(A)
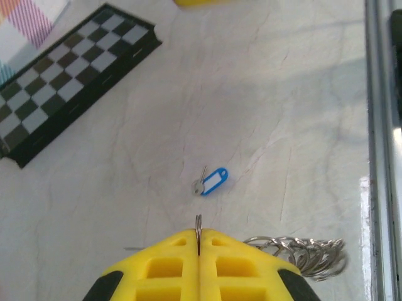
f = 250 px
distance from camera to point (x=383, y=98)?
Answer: 13.1 inches
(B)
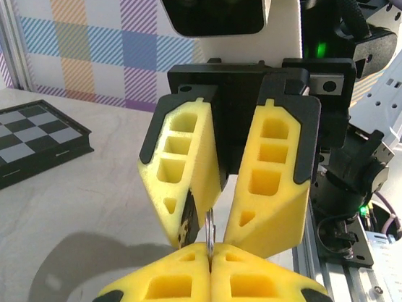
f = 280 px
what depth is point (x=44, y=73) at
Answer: 30.8 inches
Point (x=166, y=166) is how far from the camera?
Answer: 4.6 inches
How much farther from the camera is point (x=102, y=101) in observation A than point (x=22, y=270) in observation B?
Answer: 5.4 inches
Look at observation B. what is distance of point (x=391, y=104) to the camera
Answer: 13.2 inches
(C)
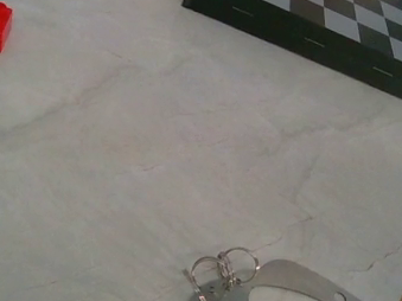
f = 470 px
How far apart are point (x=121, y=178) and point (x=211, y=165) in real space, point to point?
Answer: 2.8 inches
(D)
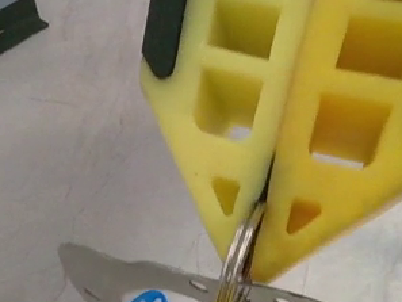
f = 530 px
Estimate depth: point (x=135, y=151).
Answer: 15.6 inches
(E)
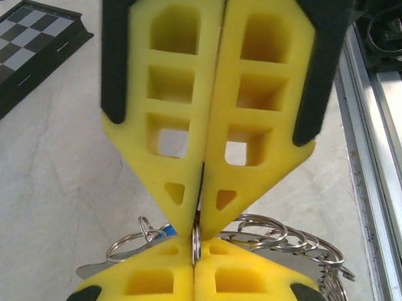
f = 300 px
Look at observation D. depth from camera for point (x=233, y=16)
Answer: 3.4 inches
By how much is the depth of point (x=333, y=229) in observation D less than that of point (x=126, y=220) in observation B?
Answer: 12.5 inches
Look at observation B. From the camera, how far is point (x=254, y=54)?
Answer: 5.6 inches
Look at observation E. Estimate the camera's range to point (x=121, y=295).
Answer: 2.5 inches
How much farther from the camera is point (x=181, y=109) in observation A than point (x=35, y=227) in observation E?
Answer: 3.5 inches
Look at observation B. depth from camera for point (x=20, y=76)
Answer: 30.4 inches
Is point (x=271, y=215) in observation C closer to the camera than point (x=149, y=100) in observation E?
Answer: no
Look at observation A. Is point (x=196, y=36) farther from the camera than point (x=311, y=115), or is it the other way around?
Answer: point (x=196, y=36)
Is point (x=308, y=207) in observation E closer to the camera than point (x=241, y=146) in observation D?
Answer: no
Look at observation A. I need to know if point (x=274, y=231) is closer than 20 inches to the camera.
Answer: yes
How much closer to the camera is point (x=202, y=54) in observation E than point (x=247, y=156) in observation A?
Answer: 10.8 inches
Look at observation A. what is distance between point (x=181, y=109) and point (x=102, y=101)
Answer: 6.4 inches
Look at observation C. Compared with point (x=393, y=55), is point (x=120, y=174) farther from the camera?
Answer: no
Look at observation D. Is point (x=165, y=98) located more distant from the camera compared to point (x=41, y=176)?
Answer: no
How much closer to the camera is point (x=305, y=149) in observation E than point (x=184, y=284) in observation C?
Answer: 8.0 inches
